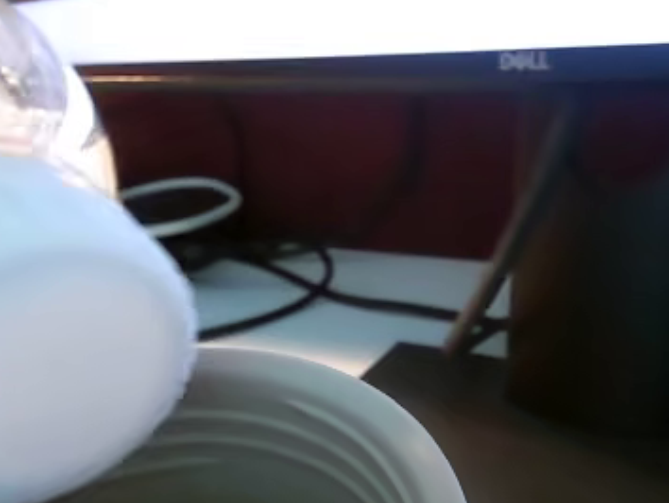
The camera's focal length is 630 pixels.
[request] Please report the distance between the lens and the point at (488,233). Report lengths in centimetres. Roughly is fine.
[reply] 47 cm
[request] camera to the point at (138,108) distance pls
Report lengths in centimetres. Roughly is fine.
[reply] 60 cm
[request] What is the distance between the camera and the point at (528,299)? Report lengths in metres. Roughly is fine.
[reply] 0.25 m
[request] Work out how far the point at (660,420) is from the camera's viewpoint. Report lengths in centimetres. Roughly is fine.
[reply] 24 cm
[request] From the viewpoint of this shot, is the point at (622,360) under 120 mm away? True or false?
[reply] False
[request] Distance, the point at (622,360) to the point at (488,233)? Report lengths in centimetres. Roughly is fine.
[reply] 24 cm
